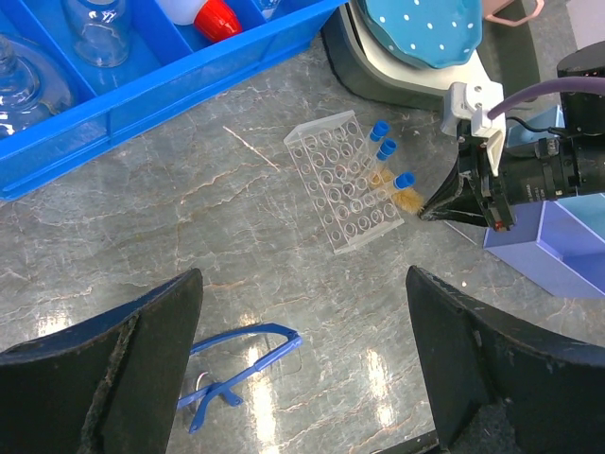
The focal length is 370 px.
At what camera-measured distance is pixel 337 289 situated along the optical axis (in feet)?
1.249

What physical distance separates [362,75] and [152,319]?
0.362 m

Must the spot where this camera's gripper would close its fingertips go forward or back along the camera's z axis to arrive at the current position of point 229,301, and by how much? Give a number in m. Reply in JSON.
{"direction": "forward", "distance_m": 0.179}

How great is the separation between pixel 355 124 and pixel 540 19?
575 mm

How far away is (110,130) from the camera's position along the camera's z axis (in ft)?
0.908

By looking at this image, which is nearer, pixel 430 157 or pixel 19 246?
pixel 19 246

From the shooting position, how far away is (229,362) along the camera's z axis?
0.318 meters

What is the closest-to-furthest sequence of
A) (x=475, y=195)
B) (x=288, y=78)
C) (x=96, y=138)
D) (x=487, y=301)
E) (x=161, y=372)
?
(x=161, y=372) < (x=96, y=138) < (x=475, y=195) < (x=288, y=78) < (x=487, y=301)

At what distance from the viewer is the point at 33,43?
245mm

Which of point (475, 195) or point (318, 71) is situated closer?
point (475, 195)

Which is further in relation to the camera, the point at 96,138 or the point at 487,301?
the point at 487,301

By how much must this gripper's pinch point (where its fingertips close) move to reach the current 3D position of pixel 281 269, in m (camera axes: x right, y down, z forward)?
(-0.024, 0.020, 0.208)

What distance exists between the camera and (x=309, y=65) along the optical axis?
0.421 m

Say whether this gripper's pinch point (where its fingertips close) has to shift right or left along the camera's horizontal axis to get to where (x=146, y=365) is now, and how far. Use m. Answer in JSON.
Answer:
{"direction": "left", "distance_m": 0.041}

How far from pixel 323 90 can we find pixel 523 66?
13.48 inches

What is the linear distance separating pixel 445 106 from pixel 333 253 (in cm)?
17.4

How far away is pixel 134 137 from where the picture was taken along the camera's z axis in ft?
1.044

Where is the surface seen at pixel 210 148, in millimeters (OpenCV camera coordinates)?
(-92, -76, 348)

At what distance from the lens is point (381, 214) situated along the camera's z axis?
15.19 inches

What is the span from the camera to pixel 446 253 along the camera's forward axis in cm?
46.2

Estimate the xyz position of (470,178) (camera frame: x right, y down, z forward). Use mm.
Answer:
(150, -46, 341)

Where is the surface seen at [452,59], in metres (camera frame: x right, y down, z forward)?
(0.179, -0.210, 0.455)

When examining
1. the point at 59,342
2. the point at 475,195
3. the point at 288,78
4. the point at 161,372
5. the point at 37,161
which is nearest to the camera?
the point at 59,342

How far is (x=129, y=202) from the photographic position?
307 mm

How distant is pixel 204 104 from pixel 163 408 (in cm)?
30.5

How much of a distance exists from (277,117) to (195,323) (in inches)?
11.47

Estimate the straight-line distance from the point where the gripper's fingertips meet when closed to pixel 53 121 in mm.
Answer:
183
